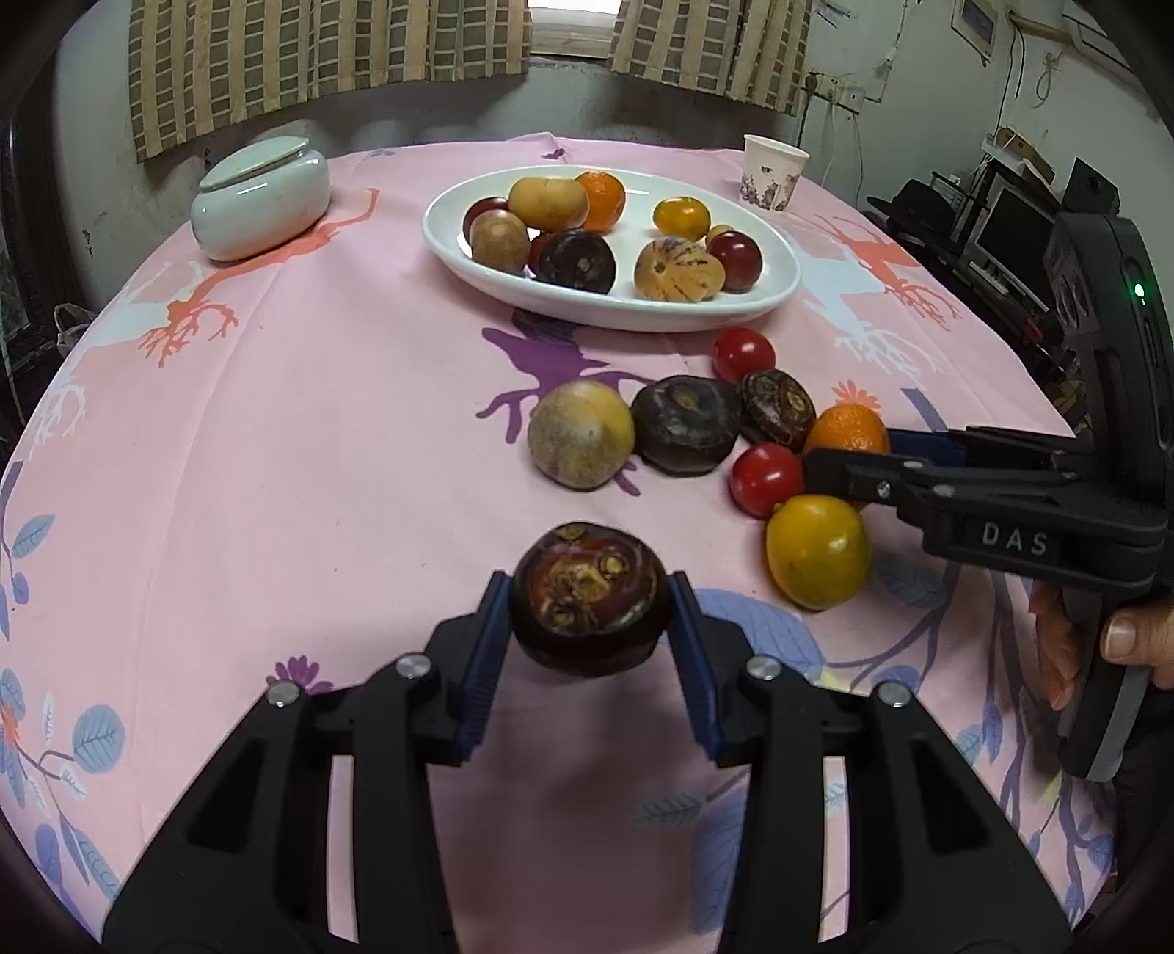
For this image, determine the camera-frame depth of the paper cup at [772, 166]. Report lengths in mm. Roughly 357 millimetres.
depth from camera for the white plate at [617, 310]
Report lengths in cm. 19.7 centimetres or so.
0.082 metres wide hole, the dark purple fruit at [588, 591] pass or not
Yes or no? Yes.
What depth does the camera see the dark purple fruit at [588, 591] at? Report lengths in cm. Roughly 10.5 centimetres from the viewpoint.
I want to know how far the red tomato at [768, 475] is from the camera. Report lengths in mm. 162 millimetres.
